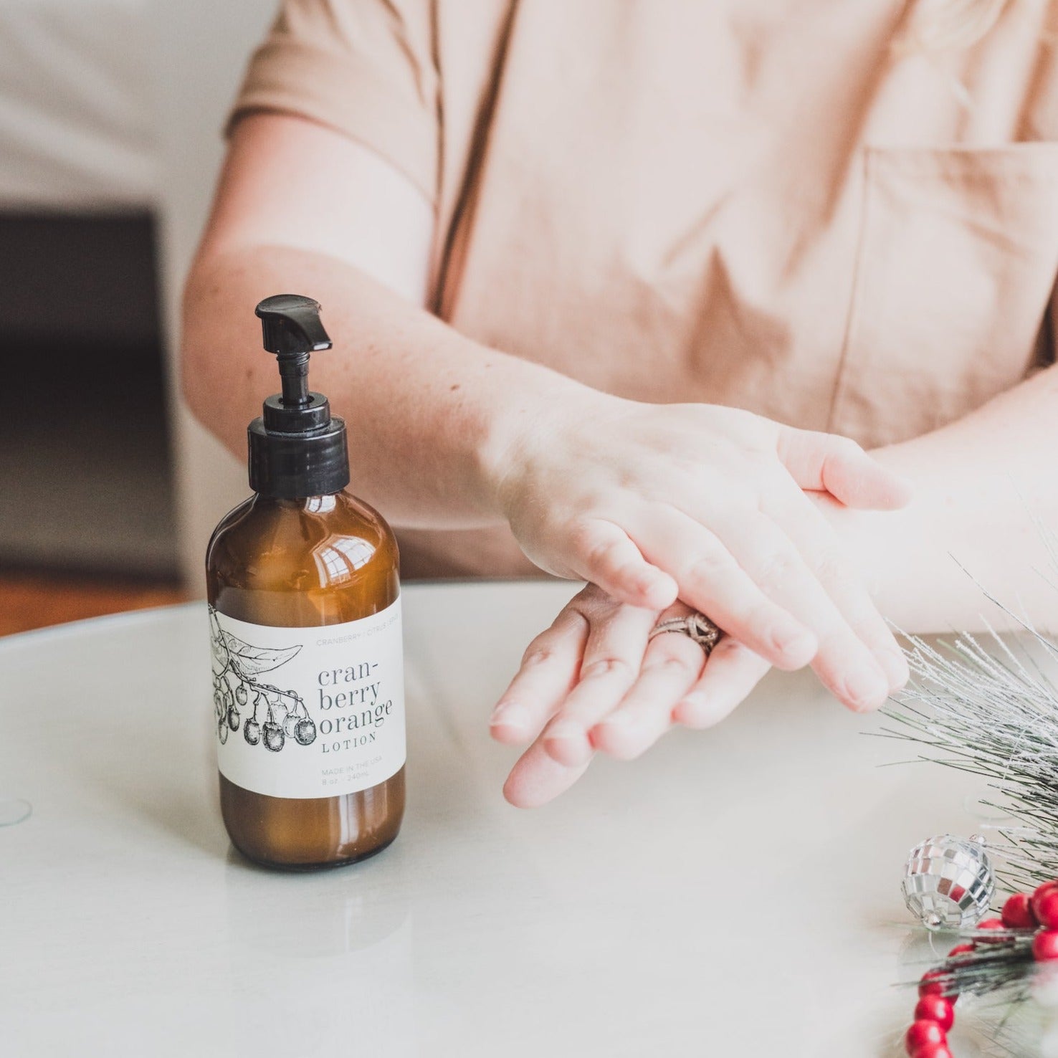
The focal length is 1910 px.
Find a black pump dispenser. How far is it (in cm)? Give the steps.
Location: (297, 411)
Edges: (290, 294), (300, 497)
Apparent size = sqrt((300 - 290)^2 + (497 - 294)^2) = 203 px
Actual size ≈ 6.1 cm
Distance = focal length * actual size / apparent size = 1910 * 6.1 / 203 = 57.4 cm
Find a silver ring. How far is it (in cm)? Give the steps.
Location: (692, 629)
Edges: (654, 626), (722, 635)
Apparent size = sqrt((722 - 654)^2 + (635 - 626)^2) = 69 px
Actual size ≈ 2.3 cm
Distance = focal length * actual size / apparent size = 1910 * 2.3 / 69 = 63.7 cm
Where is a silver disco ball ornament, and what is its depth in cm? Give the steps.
Location: (949, 882)
Edges: (938, 928), (958, 838)
Apparent size = sqrt((958 - 938)^2 + (928 - 838)^2) = 92 px
Actual size ≈ 2.8 cm
Distance = focal length * actual size / apparent size = 1910 * 2.8 / 92 = 58.1 cm
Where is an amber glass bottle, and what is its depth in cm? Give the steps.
Location: (304, 634)
Edges: (291, 295), (317, 866)
Apparent size = sqrt((317 - 291)^2 + (866 - 295)^2) = 572 px
Actual size ≈ 17.6 cm
Distance = focal length * actual size / apparent size = 1910 * 17.6 / 572 = 58.8 cm
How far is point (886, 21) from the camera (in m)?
0.835
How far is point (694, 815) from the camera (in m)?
0.652
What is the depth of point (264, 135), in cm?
88.2
